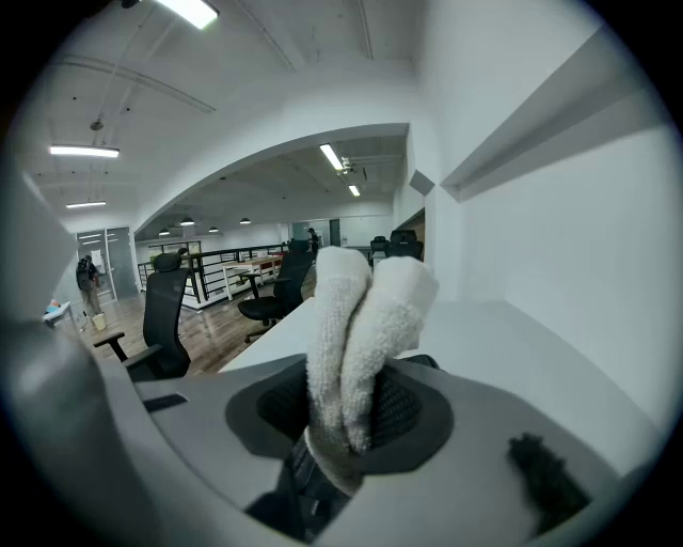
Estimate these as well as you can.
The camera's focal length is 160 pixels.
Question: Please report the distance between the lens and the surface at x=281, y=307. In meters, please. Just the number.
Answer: 1.453

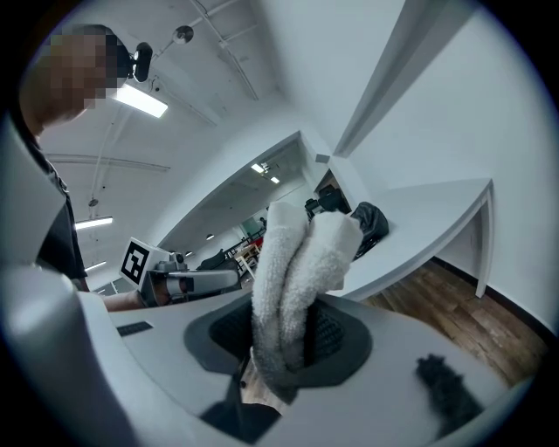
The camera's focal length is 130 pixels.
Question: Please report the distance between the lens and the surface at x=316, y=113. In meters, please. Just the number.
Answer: 1.351

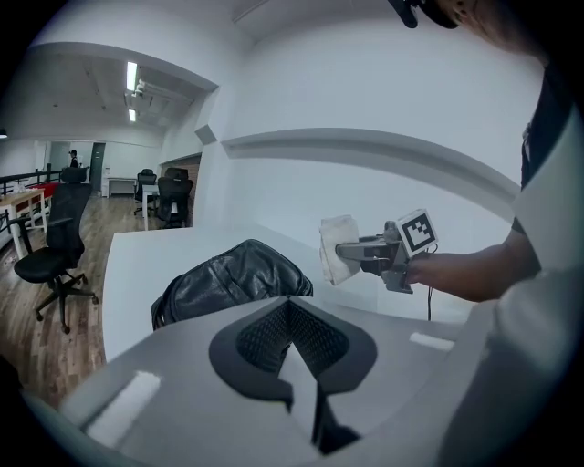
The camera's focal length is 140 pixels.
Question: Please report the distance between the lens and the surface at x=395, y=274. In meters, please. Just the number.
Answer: 0.220

